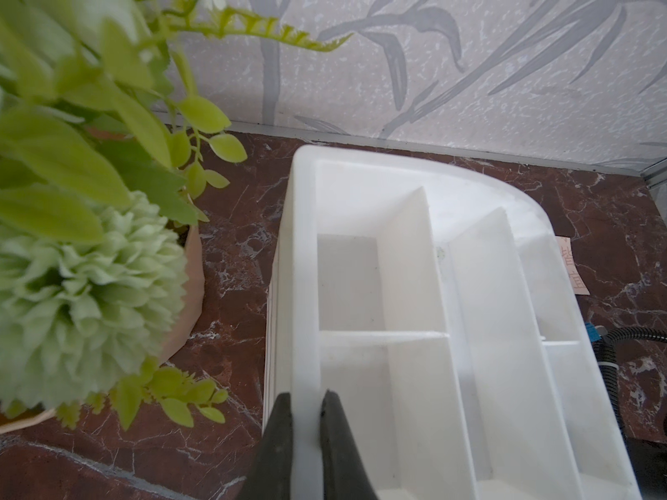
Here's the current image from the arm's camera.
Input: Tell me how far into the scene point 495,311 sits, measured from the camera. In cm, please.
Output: 16.5 centimeters
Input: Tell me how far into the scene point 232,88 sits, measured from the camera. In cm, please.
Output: 40.1 centimeters
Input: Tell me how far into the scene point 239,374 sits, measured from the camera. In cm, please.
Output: 31.4 centimeters
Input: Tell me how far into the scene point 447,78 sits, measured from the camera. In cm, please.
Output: 42.6 centimeters
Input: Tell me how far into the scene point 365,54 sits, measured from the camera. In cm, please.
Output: 38.1 centimeters
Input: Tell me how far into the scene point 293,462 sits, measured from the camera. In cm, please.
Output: 7.8 centimeters
